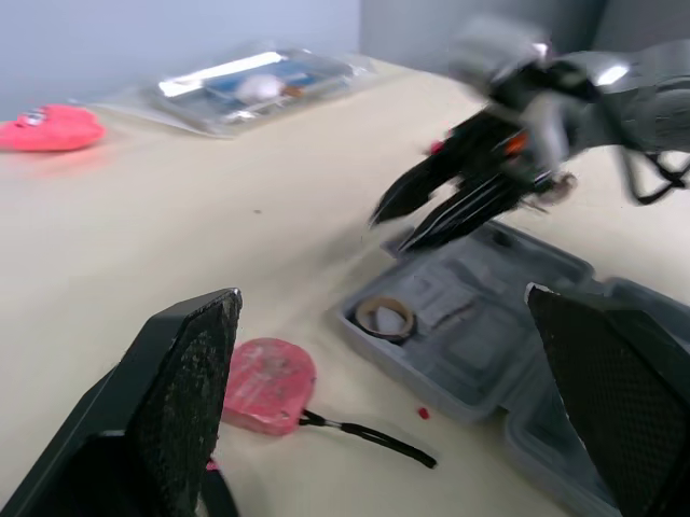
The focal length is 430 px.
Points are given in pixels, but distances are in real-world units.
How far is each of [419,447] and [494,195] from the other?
157 mm

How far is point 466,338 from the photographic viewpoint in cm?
27.6

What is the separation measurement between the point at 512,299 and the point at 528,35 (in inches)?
6.88

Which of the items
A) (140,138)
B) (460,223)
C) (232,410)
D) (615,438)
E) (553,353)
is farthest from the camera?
(140,138)

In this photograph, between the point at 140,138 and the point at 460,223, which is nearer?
the point at 460,223

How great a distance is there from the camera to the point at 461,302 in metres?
0.31

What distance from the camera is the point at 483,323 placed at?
0.948 feet

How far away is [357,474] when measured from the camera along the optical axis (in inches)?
8.22

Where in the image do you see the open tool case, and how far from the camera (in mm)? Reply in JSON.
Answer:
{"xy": [474, 345], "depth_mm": 272}

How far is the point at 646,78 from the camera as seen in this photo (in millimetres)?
255

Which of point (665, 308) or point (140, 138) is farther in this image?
point (140, 138)

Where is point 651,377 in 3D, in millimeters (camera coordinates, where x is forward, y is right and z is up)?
(63, 45, -17)

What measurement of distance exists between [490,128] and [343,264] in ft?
0.48

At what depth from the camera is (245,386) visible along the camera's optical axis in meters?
0.23

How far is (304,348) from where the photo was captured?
0.27 metres

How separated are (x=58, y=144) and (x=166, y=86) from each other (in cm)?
19.4

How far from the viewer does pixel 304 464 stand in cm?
21.1

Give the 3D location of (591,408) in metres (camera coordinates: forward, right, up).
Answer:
(0.079, 0.046, -0.028)
